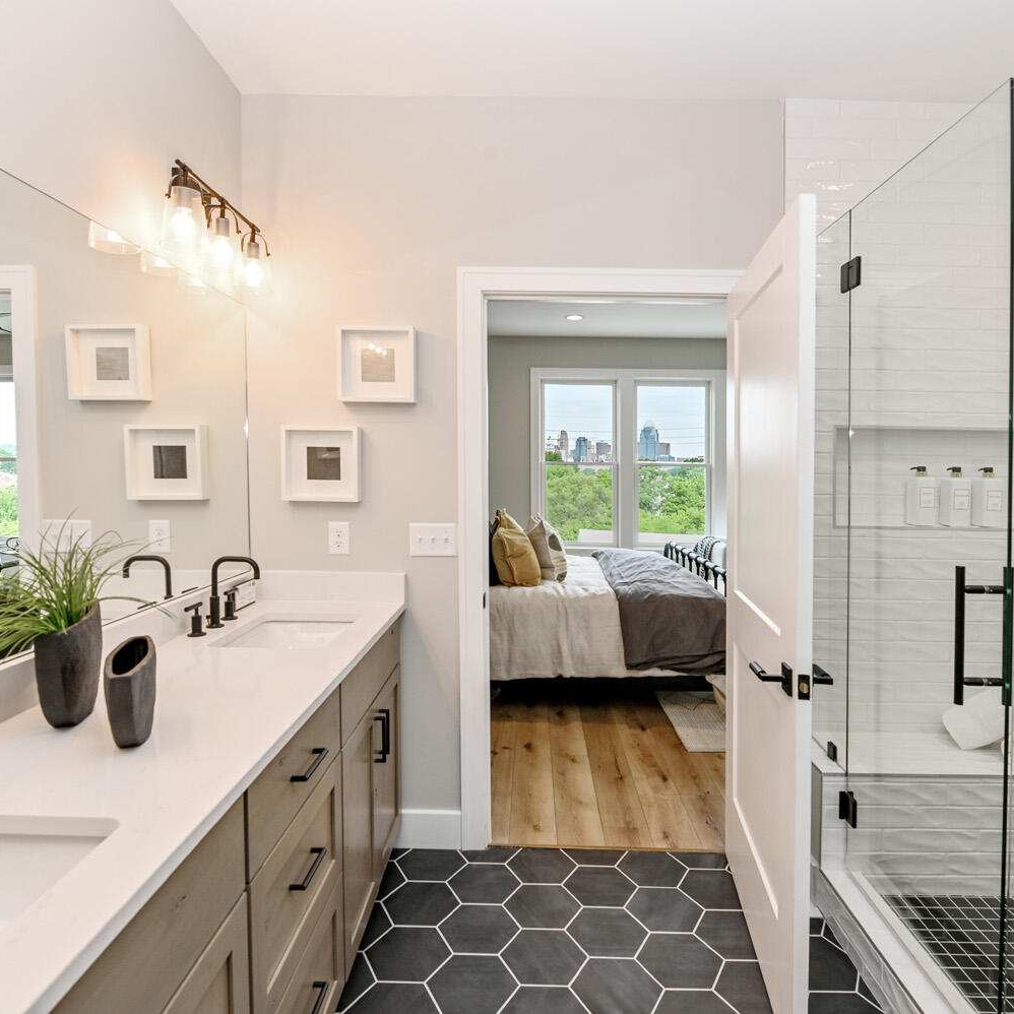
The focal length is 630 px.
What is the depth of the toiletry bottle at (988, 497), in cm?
231.0
